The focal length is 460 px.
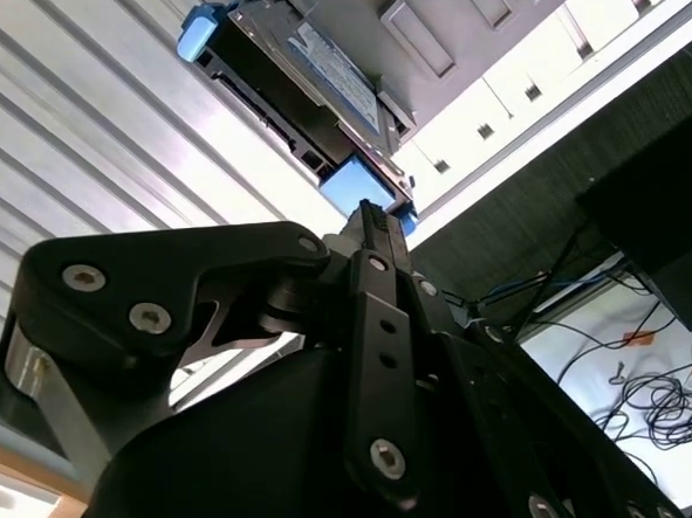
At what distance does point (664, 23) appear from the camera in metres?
0.30

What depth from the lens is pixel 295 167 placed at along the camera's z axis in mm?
351

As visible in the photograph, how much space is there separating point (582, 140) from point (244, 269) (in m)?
1.23

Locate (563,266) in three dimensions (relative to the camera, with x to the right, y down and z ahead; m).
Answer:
(0.608, 0.020, 1.296)

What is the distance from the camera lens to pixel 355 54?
0.30m

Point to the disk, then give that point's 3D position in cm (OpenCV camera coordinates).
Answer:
(308, 67), at (-1.6, -8.1, 19.5)

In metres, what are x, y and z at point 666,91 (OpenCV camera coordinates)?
(0.734, -0.383, 1.062)

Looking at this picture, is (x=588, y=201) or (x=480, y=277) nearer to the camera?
(x=588, y=201)

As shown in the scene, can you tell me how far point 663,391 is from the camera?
1394 millimetres

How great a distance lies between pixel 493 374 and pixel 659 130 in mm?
1294

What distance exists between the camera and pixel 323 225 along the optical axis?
1.244ft

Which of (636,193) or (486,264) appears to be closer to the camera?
(636,193)

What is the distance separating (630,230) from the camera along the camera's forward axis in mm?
1029

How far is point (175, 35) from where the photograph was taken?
11.95 inches

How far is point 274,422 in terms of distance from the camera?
69 millimetres

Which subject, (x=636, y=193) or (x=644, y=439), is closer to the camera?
(x=636, y=193)

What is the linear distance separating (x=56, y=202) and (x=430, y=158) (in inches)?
11.70

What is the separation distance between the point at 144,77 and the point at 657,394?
162.6 cm
